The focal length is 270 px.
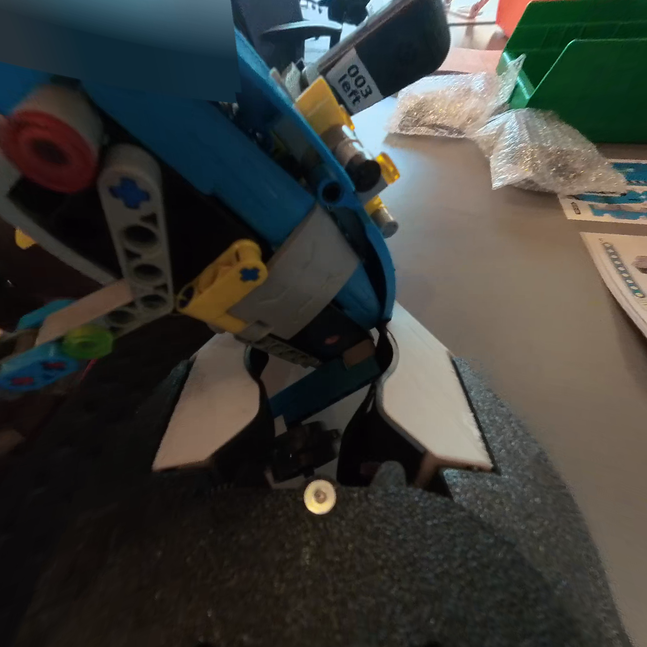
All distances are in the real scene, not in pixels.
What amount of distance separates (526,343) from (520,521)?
0.201 meters

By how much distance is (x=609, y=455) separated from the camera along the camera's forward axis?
0.166 m

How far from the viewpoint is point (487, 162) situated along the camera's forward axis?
0.357 metres

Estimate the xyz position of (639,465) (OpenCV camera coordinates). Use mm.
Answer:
(189, 85, 162)

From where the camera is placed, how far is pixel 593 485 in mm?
158

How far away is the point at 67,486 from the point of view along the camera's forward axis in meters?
0.155

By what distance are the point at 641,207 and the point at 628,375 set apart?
0.224 meters

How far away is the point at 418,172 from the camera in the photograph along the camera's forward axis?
1.160ft

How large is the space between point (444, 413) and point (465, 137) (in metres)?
0.454

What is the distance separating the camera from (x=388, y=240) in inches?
11.23

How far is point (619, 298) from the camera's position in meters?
0.222

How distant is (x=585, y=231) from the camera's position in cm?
27.5

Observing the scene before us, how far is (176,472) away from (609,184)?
42.5 centimetres

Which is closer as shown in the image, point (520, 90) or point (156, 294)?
point (156, 294)

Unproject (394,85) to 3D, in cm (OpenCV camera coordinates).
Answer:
(5.3, -17.6, 20.1)

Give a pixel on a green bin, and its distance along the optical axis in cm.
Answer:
(588,70), 30.3 cm

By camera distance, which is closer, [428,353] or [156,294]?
[156,294]

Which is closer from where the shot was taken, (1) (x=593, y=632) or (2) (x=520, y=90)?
(1) (x=593, y=632)
